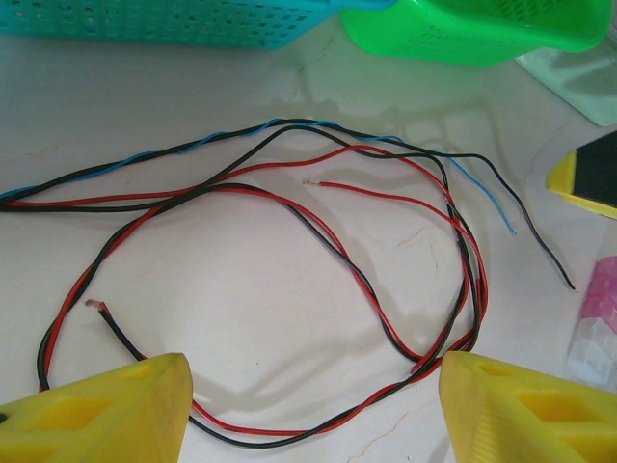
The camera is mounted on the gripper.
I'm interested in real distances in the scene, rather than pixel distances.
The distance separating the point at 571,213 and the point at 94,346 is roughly 48 cm.
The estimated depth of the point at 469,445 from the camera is 8 cm.
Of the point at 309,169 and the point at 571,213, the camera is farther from the point at 571,213.
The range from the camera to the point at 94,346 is 21 cm.
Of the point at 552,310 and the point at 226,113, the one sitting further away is the point at 552,310.
